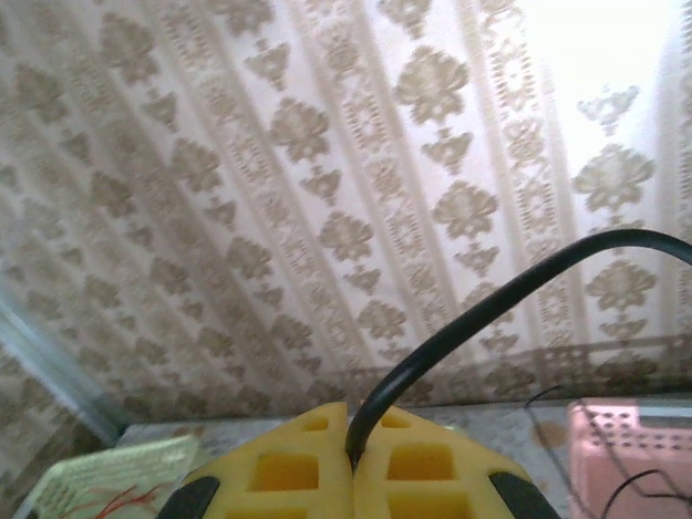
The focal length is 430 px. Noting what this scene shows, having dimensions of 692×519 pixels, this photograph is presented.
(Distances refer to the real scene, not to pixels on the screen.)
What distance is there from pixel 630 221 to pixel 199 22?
18.39 inches

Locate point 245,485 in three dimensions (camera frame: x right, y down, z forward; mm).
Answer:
(-14, 32, 61)

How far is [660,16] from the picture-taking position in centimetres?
33.2

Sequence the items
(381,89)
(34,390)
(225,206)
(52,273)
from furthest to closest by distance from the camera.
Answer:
1. (34,390)
2. (52,273)
3. (225,206)
4. (381,89)

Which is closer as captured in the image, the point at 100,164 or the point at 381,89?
the point at 381,89

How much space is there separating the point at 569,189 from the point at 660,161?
0.255ft

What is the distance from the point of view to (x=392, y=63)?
39.6 centimetres

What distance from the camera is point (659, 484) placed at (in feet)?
1.44

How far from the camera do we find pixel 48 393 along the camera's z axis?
2.615 feet

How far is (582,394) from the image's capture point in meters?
0.57

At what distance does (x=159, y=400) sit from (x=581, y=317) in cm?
74.0

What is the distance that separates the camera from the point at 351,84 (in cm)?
41.5

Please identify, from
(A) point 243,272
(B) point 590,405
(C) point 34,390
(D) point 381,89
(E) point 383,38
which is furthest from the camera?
(C) point 34,390

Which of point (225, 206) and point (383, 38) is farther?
point (225, 206)

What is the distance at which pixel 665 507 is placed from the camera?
42.3 cm

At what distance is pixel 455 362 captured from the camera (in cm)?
59.4

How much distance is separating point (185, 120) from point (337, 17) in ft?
0.66

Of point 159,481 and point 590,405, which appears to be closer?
point 590,405

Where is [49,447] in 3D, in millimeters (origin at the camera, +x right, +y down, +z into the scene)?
(-543, 344, 782)

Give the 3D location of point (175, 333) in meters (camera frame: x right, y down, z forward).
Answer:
(-0.275, 0.120, 0.697)

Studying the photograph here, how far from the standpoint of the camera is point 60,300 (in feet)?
2.34

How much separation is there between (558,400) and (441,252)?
0.28m

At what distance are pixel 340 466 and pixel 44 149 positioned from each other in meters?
0.63
